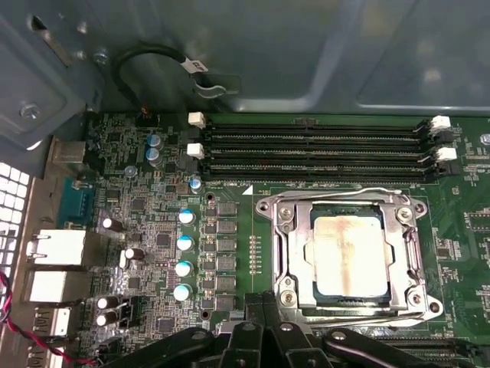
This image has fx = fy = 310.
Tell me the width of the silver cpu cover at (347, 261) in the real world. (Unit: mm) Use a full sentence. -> The true width of the silver cpu cover at (347, 261) is 83 mm.
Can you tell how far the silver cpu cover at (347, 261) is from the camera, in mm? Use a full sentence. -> Along the camera's viewing axis, the silver cpu cover at (347, 261) is 166 mm out.
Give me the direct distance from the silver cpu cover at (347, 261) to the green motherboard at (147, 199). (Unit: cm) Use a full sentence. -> The distance separating the silver cpu cover at (347, 261) and the green motherboard at (147, 199) is roughly 12.1 cm.
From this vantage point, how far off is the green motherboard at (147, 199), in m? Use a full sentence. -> Relative to the camera, the green motherboard at (147, 199) sits at a depth of 0.182 m.
